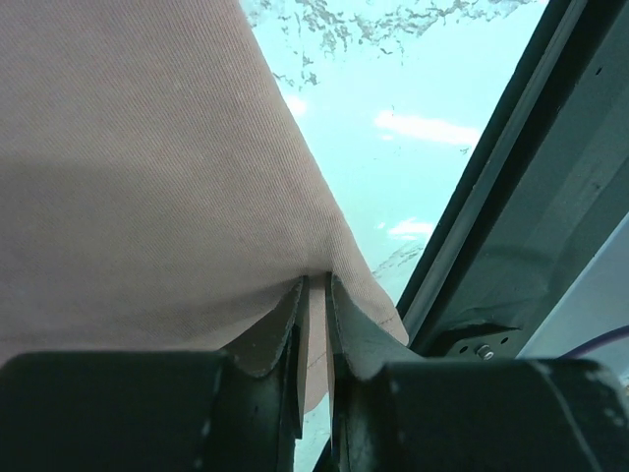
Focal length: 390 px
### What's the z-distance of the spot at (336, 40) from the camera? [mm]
105

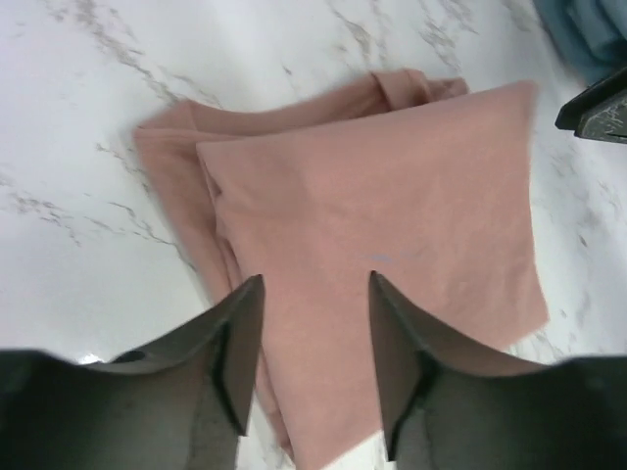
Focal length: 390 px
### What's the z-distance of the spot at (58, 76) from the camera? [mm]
208

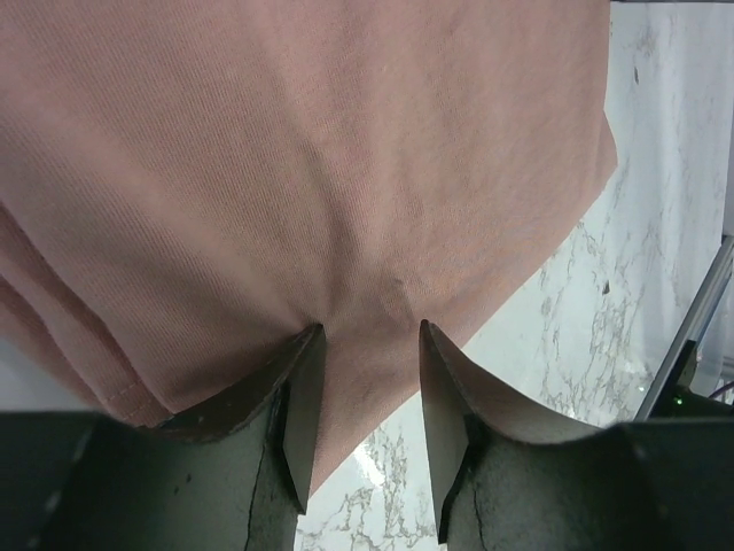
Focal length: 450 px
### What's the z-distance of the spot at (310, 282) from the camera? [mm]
139

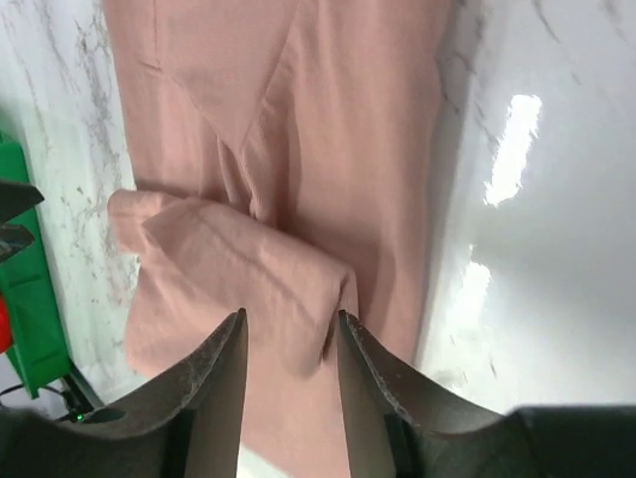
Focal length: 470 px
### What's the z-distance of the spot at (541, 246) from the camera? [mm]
144

